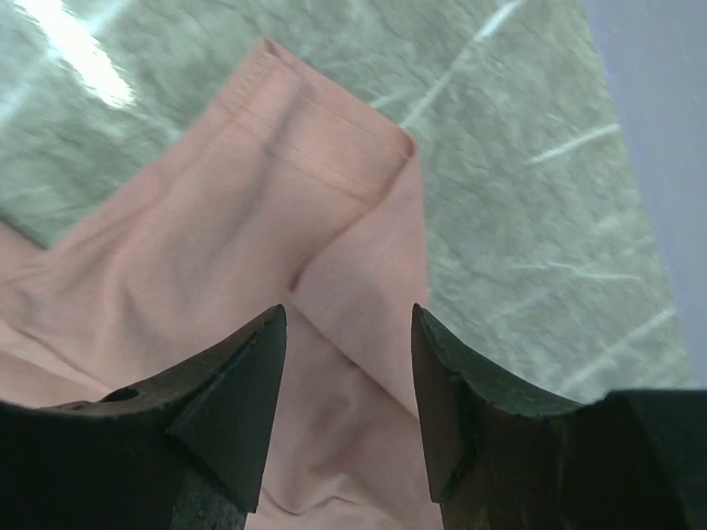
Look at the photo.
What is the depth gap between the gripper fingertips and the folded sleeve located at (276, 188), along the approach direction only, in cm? 4.7 cm
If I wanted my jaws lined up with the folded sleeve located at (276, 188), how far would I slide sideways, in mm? left 28 mm
